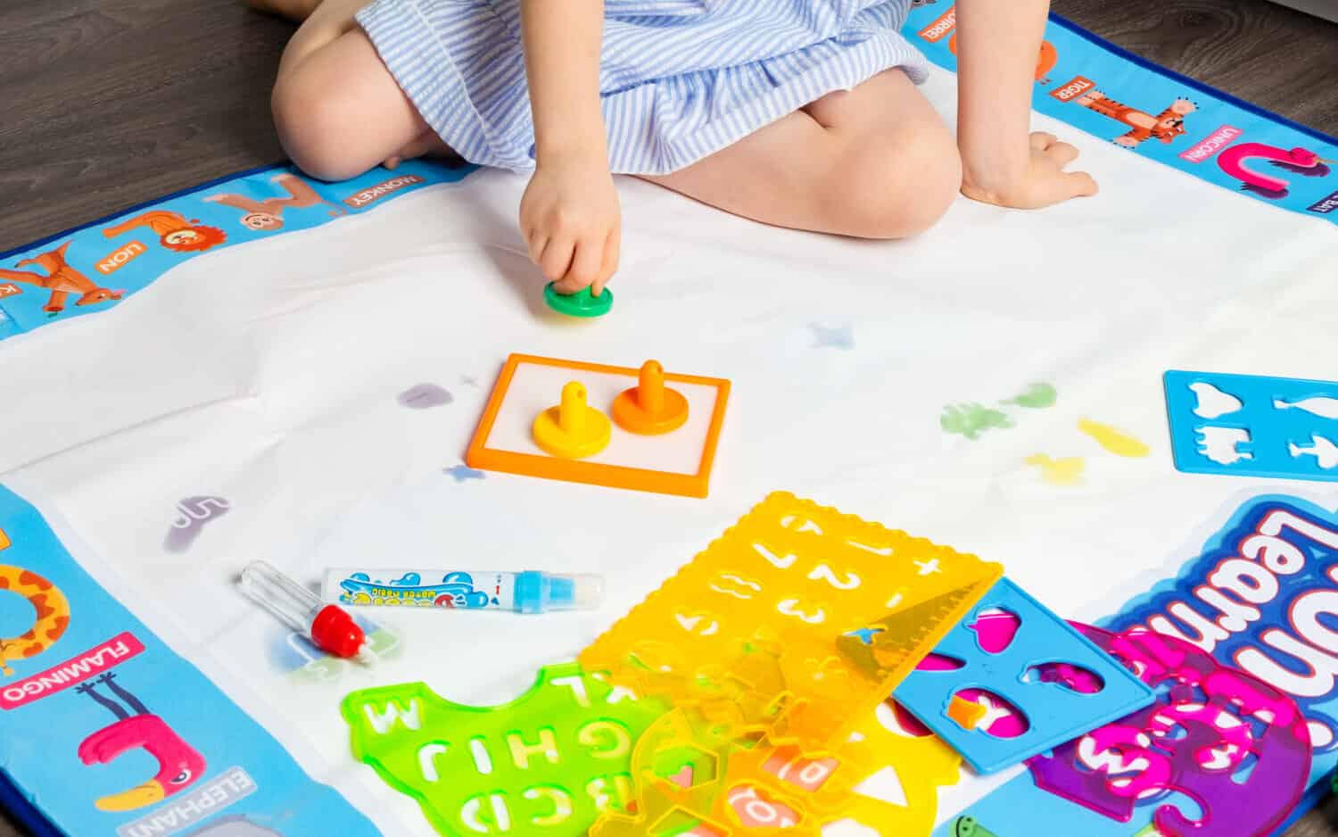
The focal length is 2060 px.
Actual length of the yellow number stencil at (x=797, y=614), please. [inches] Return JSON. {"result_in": 7.7}
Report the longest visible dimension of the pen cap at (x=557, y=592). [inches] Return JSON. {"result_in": 1.6}
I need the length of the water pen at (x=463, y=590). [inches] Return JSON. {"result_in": 5.1}
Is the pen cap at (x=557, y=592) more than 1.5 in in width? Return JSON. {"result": false}
